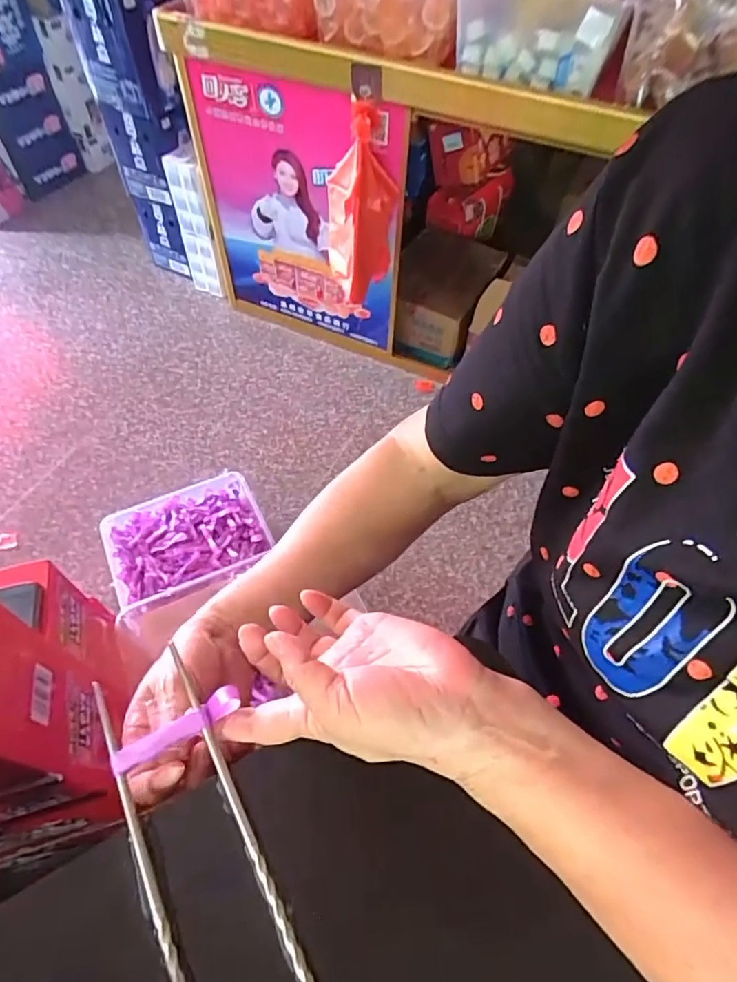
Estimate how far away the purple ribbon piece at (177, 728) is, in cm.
28.7
